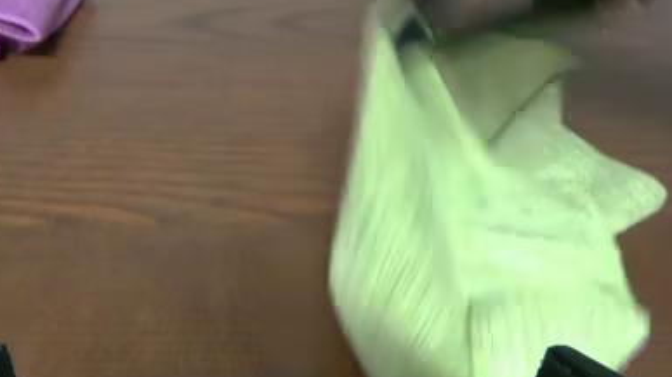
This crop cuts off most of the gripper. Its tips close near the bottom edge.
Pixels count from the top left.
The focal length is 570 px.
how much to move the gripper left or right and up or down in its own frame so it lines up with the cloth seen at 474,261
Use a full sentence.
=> It's 4.2 in to the right and 3.8 in down in the gripper's frame.
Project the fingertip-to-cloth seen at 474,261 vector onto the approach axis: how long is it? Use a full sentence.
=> For the fingertips to be even with the cloth seen at 474,261, the arm must advance 6.7 in.
